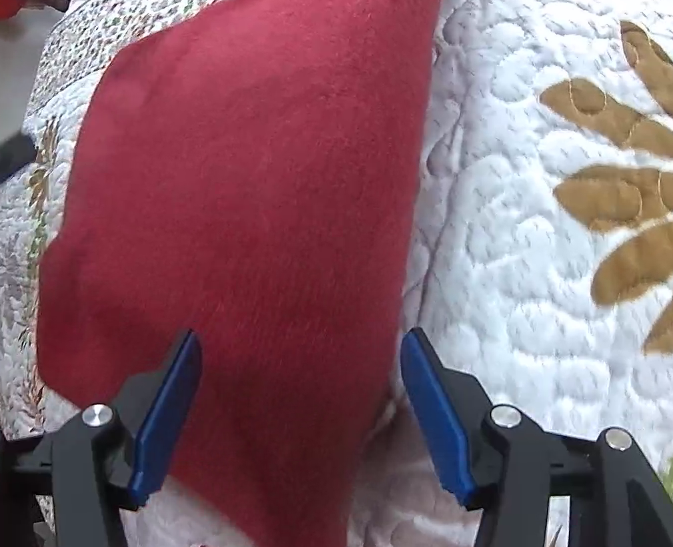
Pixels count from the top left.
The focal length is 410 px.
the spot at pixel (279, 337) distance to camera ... 0.138 m.
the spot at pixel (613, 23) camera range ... 0.123 m.
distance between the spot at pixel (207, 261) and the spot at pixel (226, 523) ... 0.168 m.
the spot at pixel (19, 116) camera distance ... 1.432 m.
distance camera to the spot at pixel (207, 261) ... 0.154 m.
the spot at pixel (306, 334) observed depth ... 0.136 m.
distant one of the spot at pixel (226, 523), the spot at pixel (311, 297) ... The spot at pixel (226, 523).
